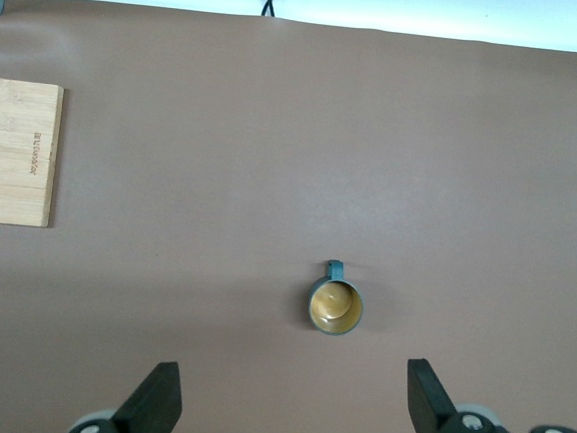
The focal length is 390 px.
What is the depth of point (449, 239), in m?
0.67
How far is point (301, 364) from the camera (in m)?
0.66
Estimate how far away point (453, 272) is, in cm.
67.1
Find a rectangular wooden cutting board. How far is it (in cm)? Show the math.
Position in the image: (30, 104)
Opposite edges: (16, 223), (32, 82)
Size in pixels = sqrt((32 - 16)**2 + (223 - 82)**2) = 142 px
Physical size ~ 23.4 cm
Distance = focal length * physical size / size in pixels = 390 * 23.4 / 142 = 64.3 cm
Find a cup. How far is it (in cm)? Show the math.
Position in the image: (335, 303)
Opposite edges: (320, 279), (349, 331)
Size in pixels = sqrt((349 - 320)**2 + (331 - 279)**2) = 60 px
Physical size ~ 9.4 cm
Distance = focal length * physical size / size in pixels = 390 * 9.4 / 60 = 61.1 cm
